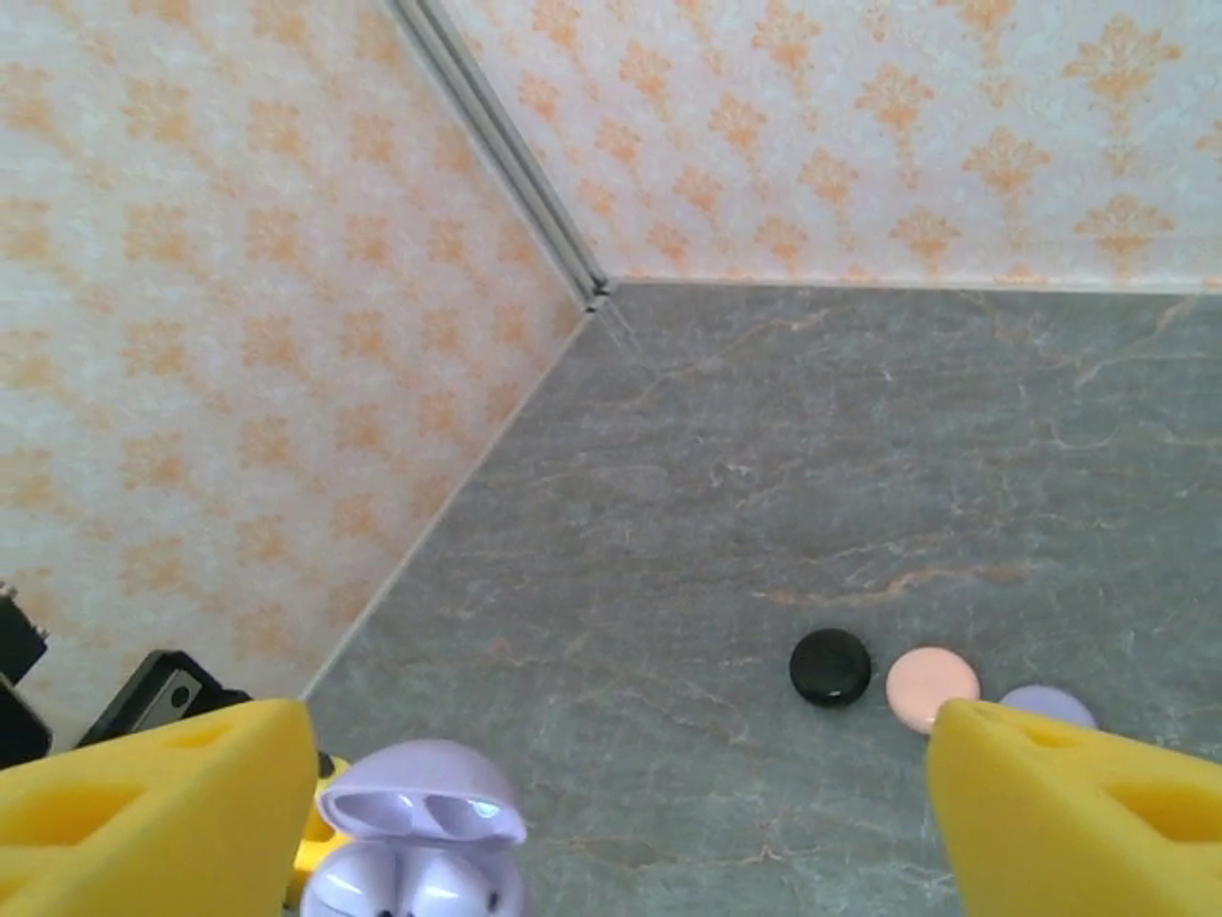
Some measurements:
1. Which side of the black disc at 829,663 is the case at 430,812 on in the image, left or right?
Left
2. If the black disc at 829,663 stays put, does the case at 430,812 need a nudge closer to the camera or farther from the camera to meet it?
Farther
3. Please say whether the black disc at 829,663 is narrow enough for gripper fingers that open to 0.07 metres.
Yes
